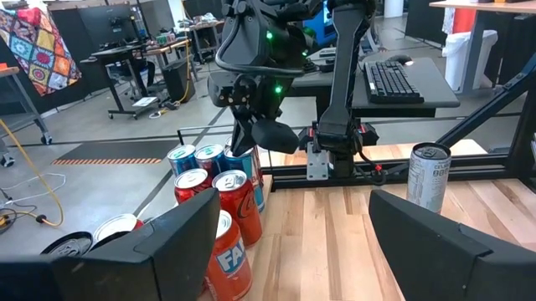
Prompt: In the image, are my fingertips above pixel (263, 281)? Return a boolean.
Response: True

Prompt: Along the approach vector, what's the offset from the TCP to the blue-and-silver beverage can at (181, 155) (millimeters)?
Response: 362 mm

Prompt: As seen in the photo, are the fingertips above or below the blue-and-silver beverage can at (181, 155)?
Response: Below

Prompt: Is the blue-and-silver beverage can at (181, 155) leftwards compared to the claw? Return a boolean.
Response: True

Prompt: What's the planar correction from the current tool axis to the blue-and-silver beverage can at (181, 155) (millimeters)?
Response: Left 172 mm, down 117 mm

